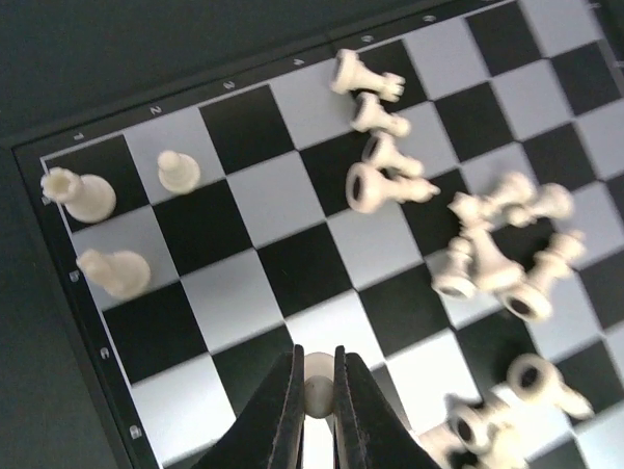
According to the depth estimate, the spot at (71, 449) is 0.165 m from the camera.
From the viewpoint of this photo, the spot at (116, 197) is 0.161 m away.
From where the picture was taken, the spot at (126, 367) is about 0.155 m away.
